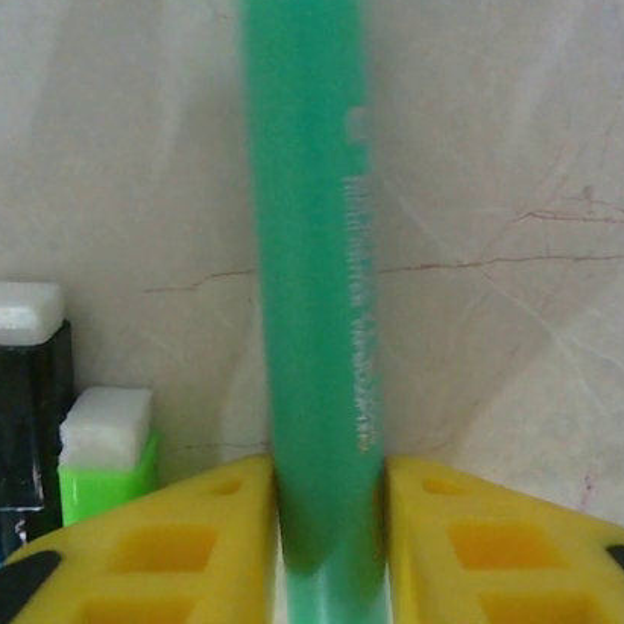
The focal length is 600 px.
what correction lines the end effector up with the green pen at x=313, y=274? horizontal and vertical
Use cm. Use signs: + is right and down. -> (-0.2, -4.0)
